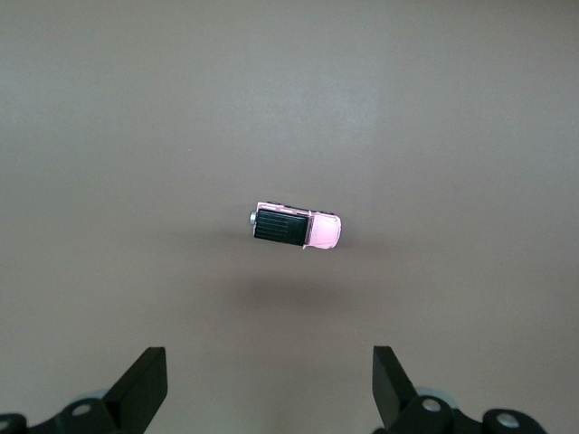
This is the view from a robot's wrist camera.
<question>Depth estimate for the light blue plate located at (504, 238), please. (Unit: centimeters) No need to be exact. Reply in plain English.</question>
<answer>I can't answer that: there isn't a light blue plate in the photo.</answer>
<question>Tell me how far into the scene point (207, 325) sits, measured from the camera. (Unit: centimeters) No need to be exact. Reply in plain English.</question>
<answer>Looks like 56 centimetres.</answer>
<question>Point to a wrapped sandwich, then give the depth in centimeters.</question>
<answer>This image doesn't seem to have a wrapped sandwich in it.</answer>
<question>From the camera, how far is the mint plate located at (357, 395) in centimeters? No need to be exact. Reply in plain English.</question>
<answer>I can't tell, because I don't see any mint plate.</answer>
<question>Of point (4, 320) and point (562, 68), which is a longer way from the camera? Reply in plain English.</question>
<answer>My answer is point (4, 320).</answer>
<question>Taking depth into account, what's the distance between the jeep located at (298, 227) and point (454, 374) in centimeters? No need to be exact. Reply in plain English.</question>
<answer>Around 37 centimetres, point to point.</answer>
